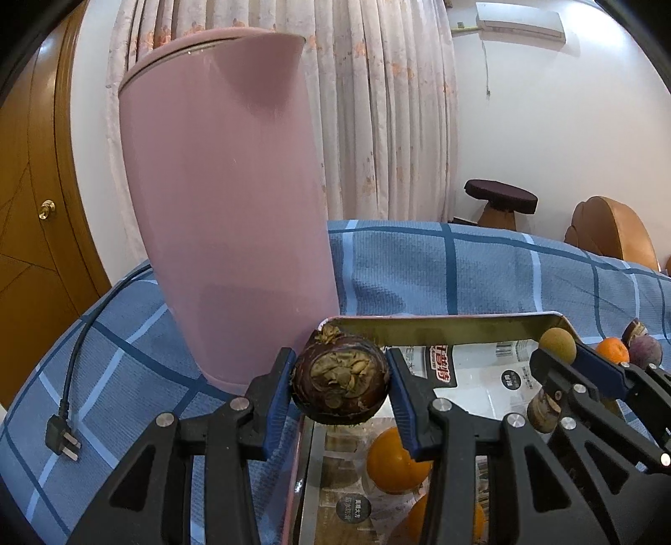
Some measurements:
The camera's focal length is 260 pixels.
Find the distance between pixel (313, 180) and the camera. 14.3 cm
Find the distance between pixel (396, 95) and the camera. 119.4 cm
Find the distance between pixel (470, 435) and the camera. 6.0 cm
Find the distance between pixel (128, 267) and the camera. 58.8 cm
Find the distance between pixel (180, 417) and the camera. 15.0 cm
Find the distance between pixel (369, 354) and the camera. 10.5 cm
